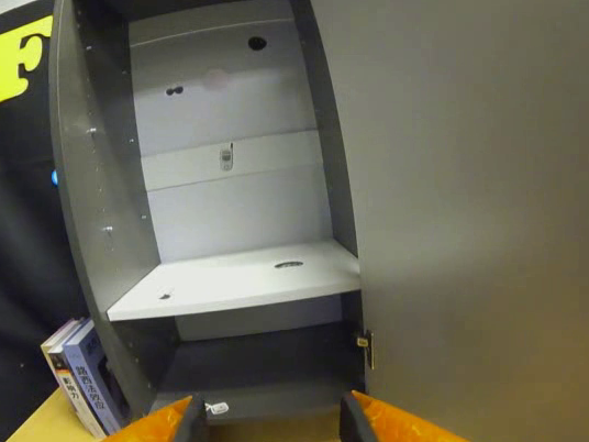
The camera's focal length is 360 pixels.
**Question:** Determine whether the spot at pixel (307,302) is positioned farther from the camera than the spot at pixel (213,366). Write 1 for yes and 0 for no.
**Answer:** 1

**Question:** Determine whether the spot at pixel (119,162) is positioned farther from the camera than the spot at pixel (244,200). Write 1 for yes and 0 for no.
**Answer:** 0

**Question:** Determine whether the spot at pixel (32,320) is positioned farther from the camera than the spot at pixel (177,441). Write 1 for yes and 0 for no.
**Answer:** 1

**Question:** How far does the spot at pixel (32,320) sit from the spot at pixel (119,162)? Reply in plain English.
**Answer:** Around 61.4 centimeters.

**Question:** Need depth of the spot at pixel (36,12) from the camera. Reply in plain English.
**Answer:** It's 70.0 centimeters away.

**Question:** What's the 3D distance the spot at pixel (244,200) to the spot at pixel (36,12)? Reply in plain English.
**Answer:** My estimate is 102.5 centimeters.

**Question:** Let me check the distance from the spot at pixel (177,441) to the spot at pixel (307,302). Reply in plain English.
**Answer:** That's roughly 61.9 centimeters.

